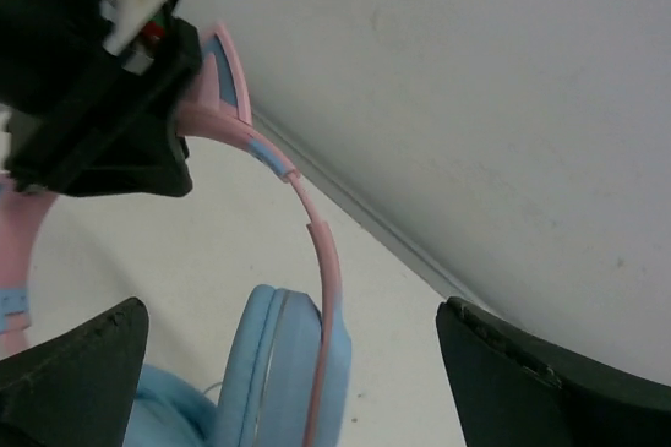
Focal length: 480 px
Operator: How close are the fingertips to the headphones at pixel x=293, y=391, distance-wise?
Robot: 2.7 inches
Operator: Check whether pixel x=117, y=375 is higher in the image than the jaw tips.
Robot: no
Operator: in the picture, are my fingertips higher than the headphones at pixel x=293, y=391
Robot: yes
